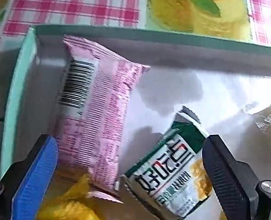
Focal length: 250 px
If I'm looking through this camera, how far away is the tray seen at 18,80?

15.8 cm, roughly.

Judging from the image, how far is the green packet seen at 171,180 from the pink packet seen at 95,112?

~6.6 cm

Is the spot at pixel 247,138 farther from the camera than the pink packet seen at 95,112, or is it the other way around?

the spot at pixel 247,138

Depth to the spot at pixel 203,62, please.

The spot at pixel 203,62 sits about 20.2 cm away.

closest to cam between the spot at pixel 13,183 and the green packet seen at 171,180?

Pretty sure it's the spot at pixel 13,183.

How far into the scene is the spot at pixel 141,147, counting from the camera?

Maybe 18.4 cm.

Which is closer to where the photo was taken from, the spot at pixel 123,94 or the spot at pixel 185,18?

That's the spot at pixel 123,94.

